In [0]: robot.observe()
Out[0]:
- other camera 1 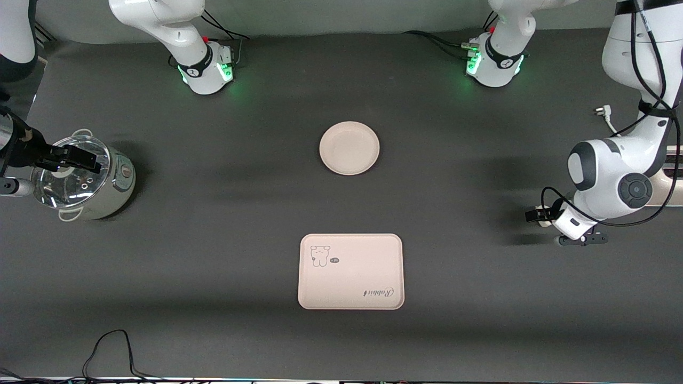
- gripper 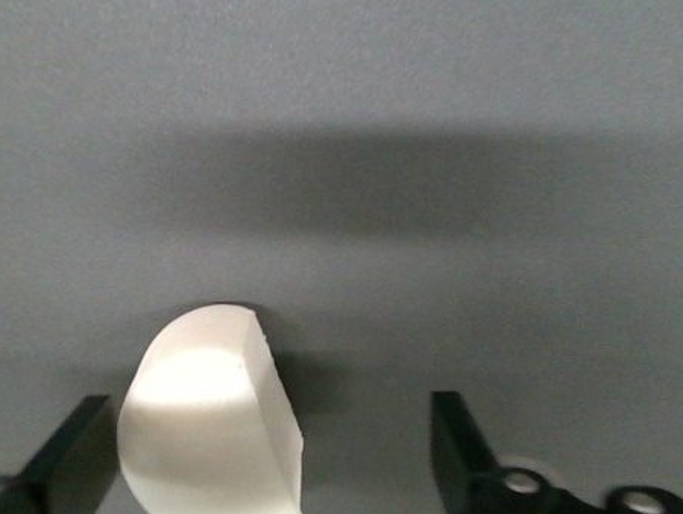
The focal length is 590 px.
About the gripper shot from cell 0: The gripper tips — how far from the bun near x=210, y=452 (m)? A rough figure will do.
0.02 metres
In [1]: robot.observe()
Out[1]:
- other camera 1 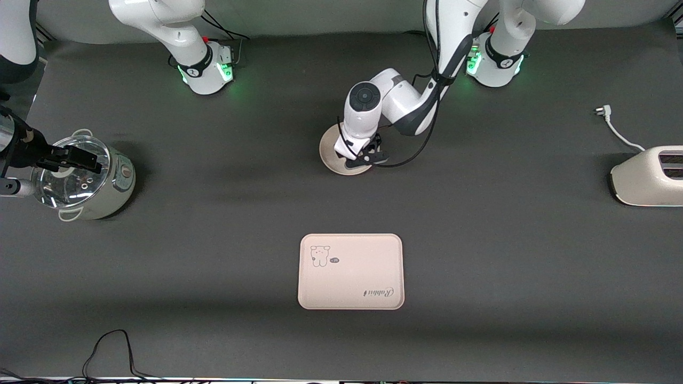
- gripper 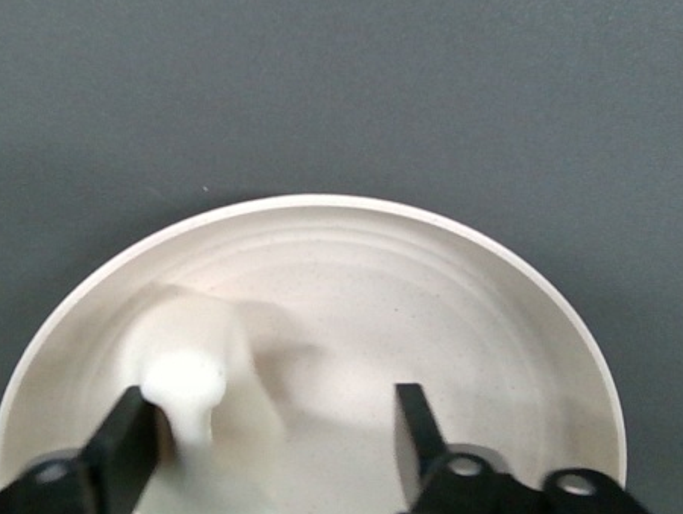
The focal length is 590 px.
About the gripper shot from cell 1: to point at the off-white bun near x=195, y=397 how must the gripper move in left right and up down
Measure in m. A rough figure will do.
0.02 metres left, 0.02 metres up
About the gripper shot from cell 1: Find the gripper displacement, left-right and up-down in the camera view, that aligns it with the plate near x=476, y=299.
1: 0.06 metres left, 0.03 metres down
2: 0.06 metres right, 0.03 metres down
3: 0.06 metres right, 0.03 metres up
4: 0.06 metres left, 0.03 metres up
3
